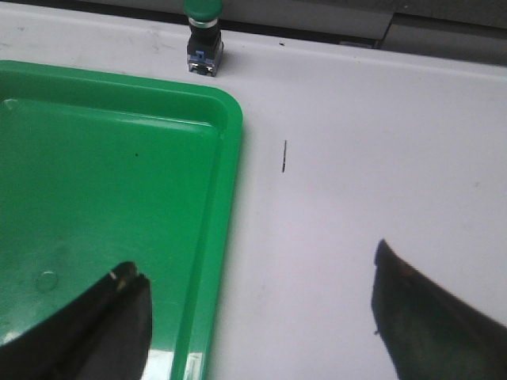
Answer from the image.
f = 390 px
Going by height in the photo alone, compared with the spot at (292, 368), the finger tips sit higher.
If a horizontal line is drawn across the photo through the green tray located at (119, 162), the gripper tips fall below it.
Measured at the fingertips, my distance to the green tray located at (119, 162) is 276 mm.
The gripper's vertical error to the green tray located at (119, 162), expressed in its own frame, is 39 mm down.
